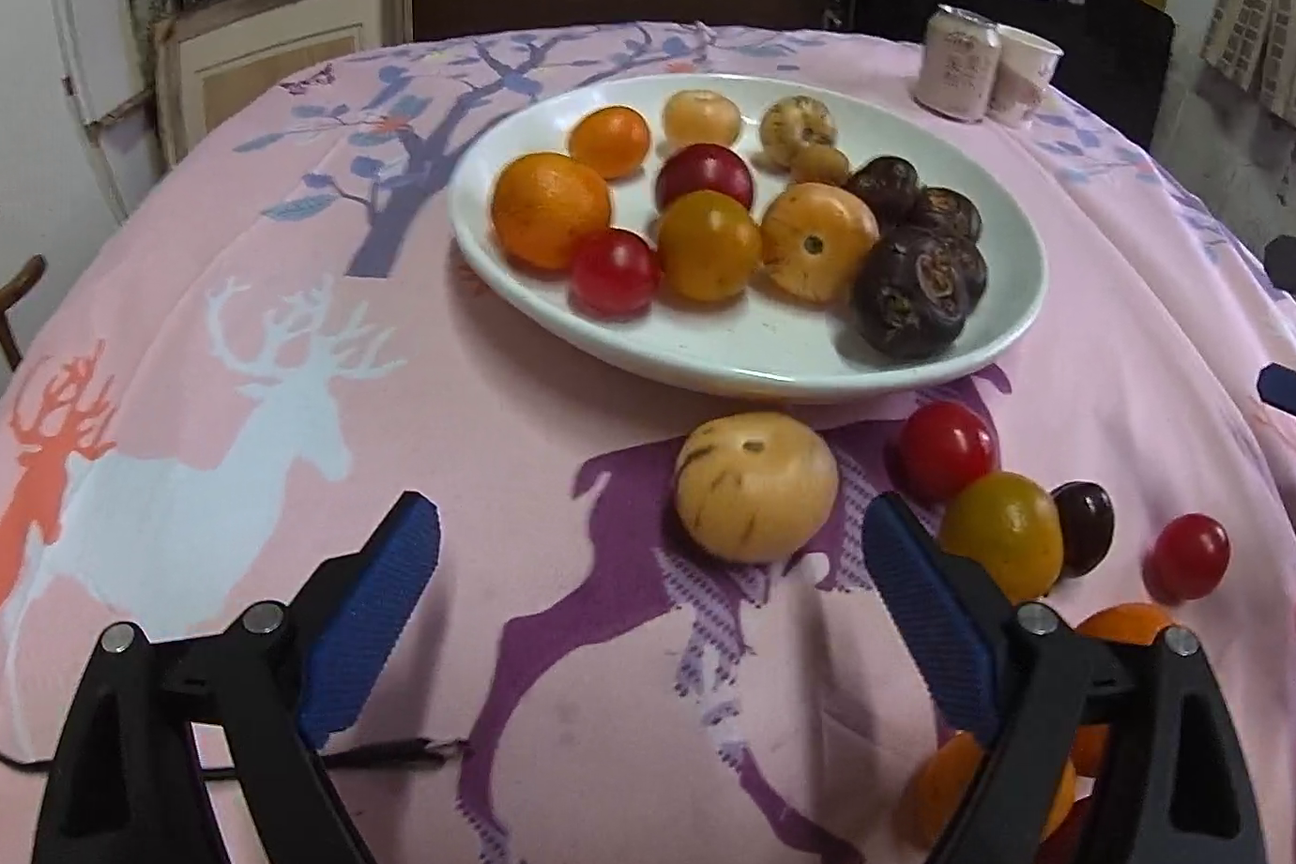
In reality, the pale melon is 4.2 cm wide.
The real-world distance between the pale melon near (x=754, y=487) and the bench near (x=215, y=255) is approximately 28.1 cm.
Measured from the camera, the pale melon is 13.2 cm away.
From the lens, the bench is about 23.5 cm away.
